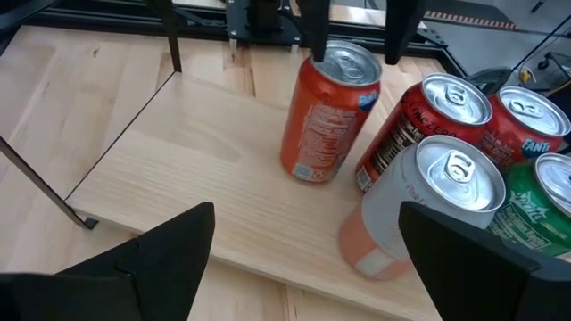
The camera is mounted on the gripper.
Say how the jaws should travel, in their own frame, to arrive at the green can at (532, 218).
To get to the green can at (532, 218): 0.143 m to the right, 0.039 m down and 0.058 m forward.
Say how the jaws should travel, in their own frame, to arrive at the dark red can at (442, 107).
To get to the dark red can at (442, 107): 0.104 m to the right, 0.020 m up and 0.112 m forward.
